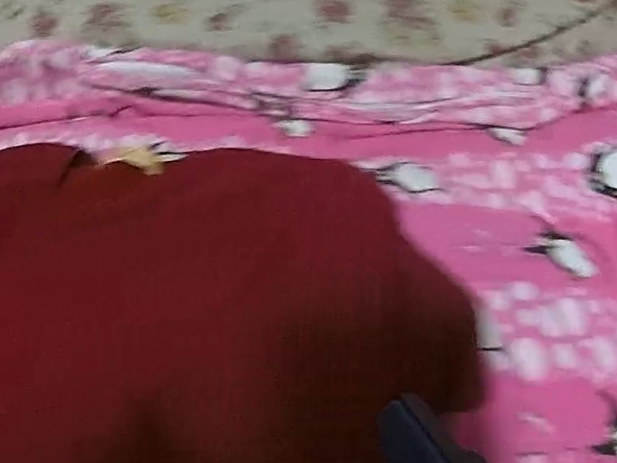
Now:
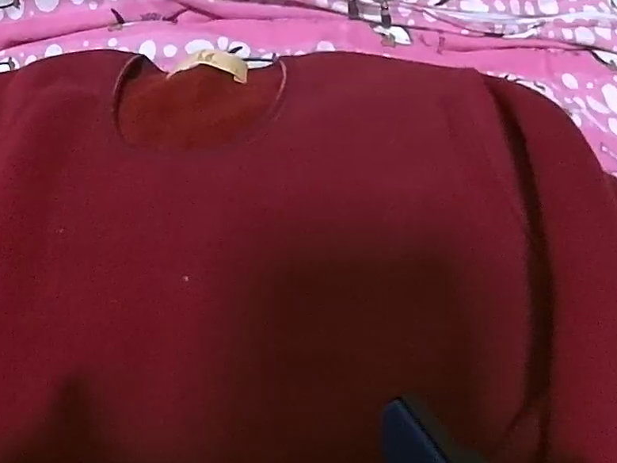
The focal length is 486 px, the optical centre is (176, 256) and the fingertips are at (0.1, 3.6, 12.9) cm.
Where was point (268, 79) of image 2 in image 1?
[178, 170]
